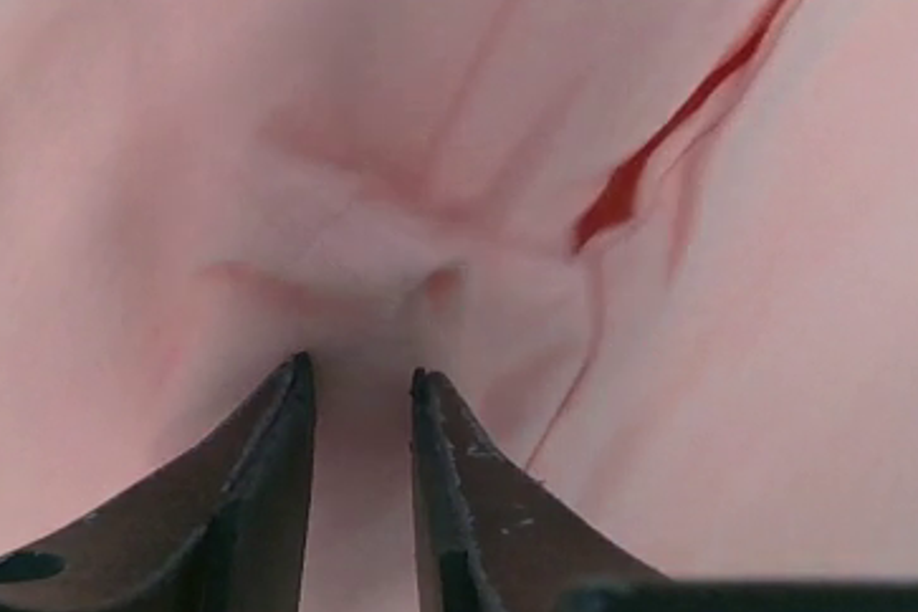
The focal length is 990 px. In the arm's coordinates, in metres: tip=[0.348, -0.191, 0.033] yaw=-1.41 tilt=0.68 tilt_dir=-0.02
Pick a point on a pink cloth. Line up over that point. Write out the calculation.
Pink cloth: pixel (684, 51)
Spot straight below the gripper: (350, 354)
Gap right in the picture ≈ 0.056 m
Gap up in the picture ≈ 0.051 m
Picture right, in the arm's axes = (cos(yaw), sin(yaw)) = (cos(-1.41), sin(-1.41)) = (0.160, -0.987)
Picture up, in the arm's axes = (-sin(yaw), cos(yaw)) = (0.987, 0.160)
Move = gap right × picture right + gap up × picture up = 0.056 × (0.160, -0.987) + 0.051 × (0.987, 0.160) = (0.059, -0.047) m
New position = tip + move = (0.348, -0.191) + (0.059, -0.047) = (0.407, -0.238) m
Distance to move = √(0.059² + (-0.047)²) = 0.075 m
Lined up to begin with (within 0.02 m)? 0.075 ≥ 0.02, so no
